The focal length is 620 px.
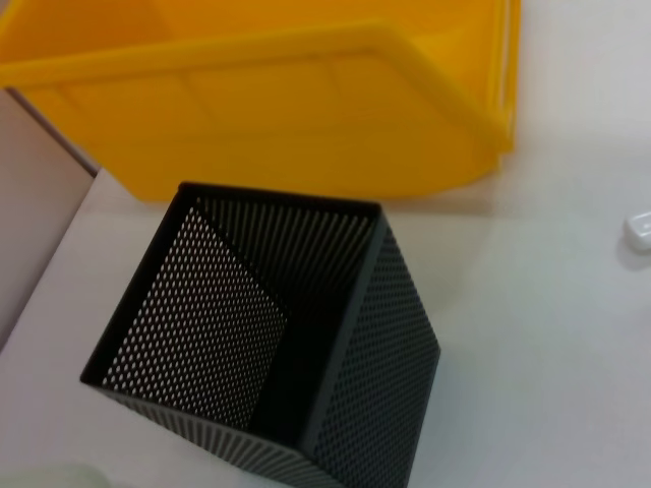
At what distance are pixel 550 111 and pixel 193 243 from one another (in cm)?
19.8

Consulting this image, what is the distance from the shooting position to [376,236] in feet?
0.57

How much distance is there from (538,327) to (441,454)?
6.5cm

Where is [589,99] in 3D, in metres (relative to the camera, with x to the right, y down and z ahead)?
(0.133, -0.073, 0.308)

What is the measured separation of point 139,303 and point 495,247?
162mm

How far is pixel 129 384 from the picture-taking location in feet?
0.64

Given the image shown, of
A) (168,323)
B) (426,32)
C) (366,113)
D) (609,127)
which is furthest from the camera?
(426,32)

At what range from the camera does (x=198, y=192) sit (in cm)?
20.7

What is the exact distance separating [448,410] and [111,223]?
0.22m

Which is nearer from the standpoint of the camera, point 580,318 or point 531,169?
point 580,318

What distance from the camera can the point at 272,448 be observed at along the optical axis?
161mm

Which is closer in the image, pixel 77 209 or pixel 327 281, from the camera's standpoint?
pixel 327 281

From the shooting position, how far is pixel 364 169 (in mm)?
288

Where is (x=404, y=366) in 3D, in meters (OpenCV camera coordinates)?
(0.029, 0.041, 0.213)

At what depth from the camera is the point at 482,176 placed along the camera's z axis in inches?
11.94

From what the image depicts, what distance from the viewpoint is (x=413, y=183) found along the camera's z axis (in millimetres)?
294

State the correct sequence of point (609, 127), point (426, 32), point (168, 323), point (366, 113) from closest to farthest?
point (168, 323) → point (366, 113) → point (609, 127) → point (426, 32)

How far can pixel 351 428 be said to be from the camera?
175 mm

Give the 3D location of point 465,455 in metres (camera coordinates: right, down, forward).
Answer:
(0.056, 0.080, 0.239)

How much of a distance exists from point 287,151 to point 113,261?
0.420 feet

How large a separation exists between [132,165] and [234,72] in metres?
0.10

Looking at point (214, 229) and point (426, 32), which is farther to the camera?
point (426, 32)

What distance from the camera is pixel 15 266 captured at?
341 millimetres
